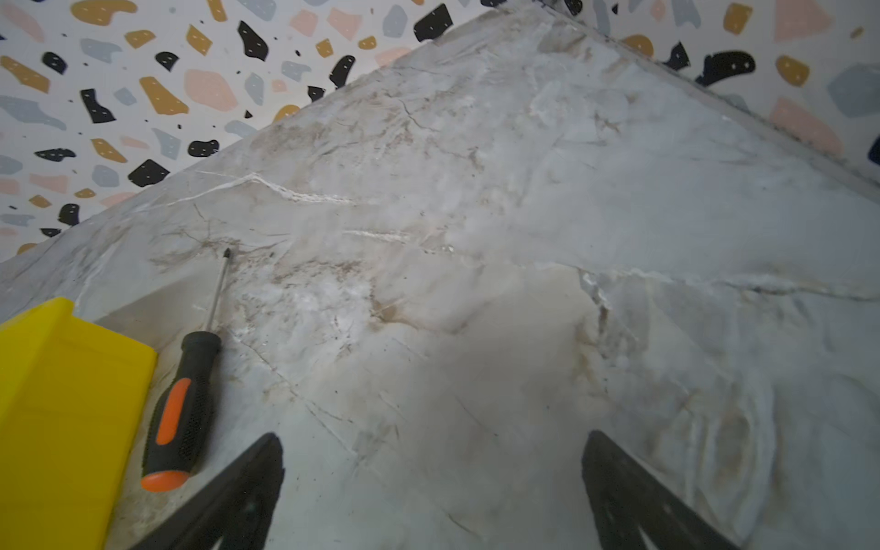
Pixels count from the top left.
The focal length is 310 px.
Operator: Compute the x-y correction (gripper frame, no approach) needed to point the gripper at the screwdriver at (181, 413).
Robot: left: 158 mm; down: 76 mm
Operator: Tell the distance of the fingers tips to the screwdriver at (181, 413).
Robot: 191 mm
